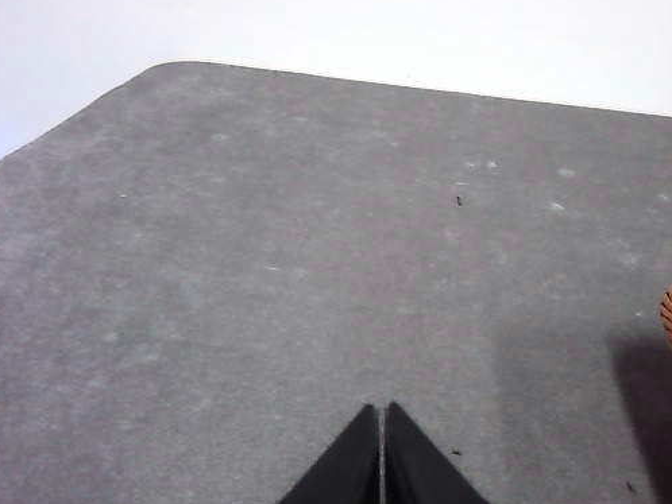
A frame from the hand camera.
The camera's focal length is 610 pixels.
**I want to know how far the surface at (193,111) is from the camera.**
61.4 cm

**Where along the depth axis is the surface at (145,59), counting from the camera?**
76.9 cm

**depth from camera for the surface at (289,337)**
32.9 cm

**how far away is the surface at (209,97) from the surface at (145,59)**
17.0 cm

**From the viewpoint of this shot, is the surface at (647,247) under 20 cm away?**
no

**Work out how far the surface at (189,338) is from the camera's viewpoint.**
32.5 cm

